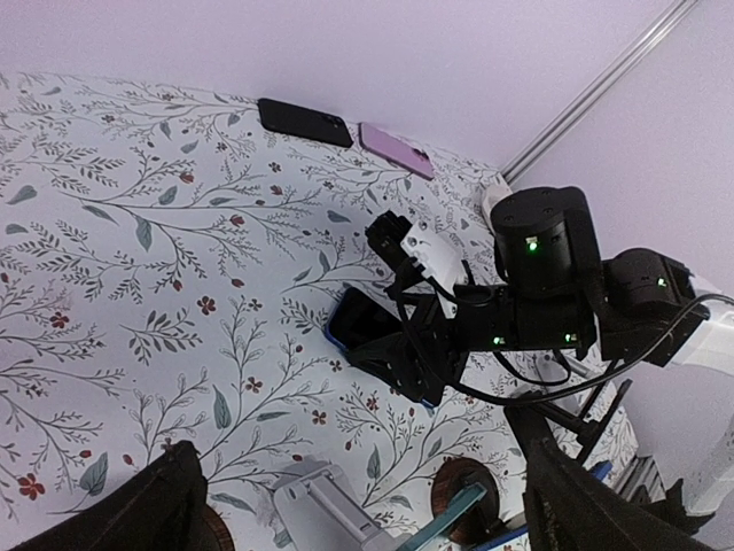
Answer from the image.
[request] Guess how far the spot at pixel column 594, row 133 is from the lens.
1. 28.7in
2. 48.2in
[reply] 1
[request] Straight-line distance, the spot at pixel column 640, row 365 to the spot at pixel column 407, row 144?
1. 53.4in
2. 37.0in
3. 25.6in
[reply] 3
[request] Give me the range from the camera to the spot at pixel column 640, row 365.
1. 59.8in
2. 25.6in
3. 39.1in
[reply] 2
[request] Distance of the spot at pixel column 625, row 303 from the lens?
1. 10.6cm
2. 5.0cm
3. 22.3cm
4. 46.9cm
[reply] 3
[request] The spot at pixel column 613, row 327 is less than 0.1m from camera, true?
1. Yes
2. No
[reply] 2
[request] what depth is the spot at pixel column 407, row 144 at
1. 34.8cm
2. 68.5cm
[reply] 2
